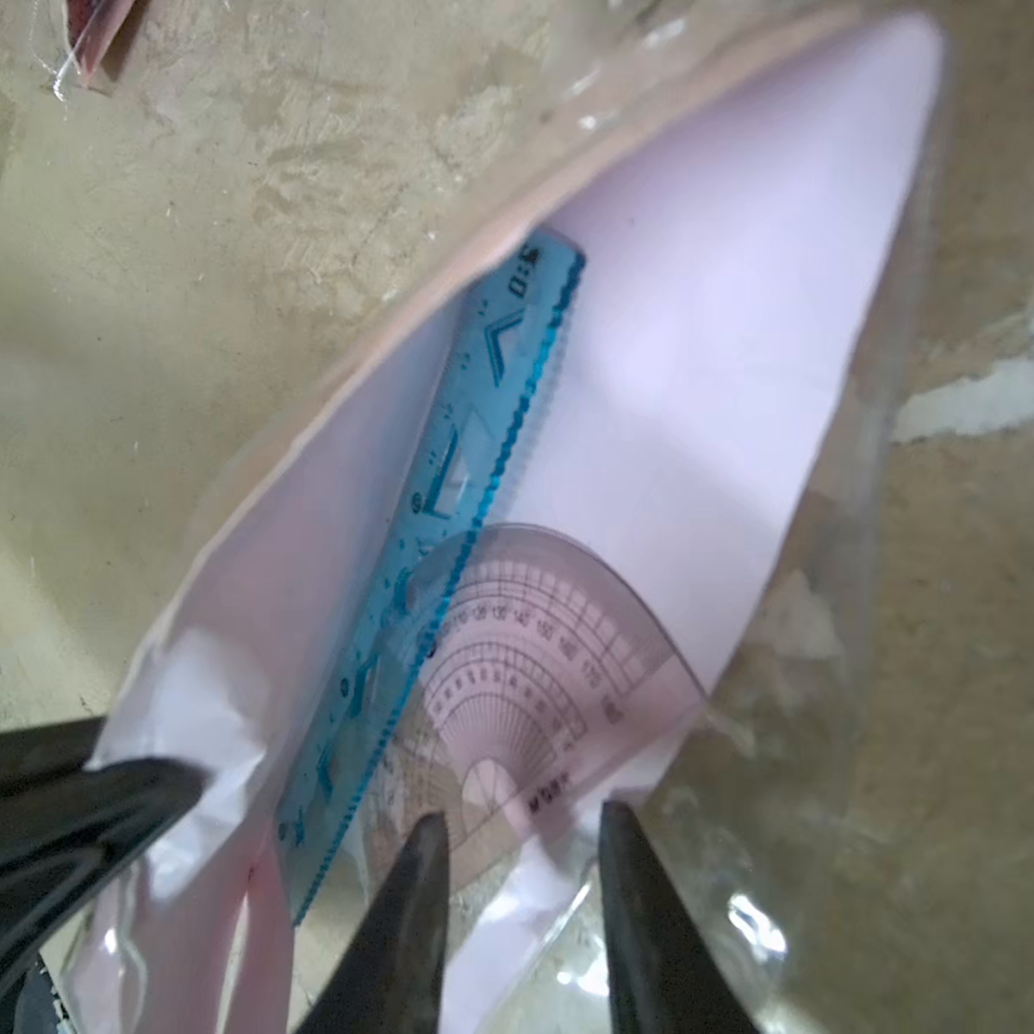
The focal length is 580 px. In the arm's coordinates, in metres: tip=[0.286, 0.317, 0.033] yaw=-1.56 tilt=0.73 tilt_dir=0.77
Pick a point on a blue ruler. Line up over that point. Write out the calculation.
Blue ruler: pixel (486, 421)
Spot straight below the gripper: (566, 810)
Error right in the picture ≈ -0.016 m
Error up in the picture ≈ 0.068 m
Picture right, in the arm's axes = (cos(yaw), sin(yaw)) = (cos(-1.56), sin(-1.56)) = (0.011, -1.000)
Picture up, in the arm's axes = (-sin(yaw), cos(yaw)) = (1.000, 0.011)
Move = error right · picture right + error up · picture up = -0.016 · (0.011, -1.000) + 0.068 · (1.000, 0.011) = (0.068, 0.017) m
Target = tip + move = (0.286, 0.317) + (0.068, 0.017) = (0.354, 0.334) m
Length of the move = √(0.068² + 0.017²) = 0.070 m
Lined up to begin with (within 0.02 m)? 0.070 ≥ 0.02, so no
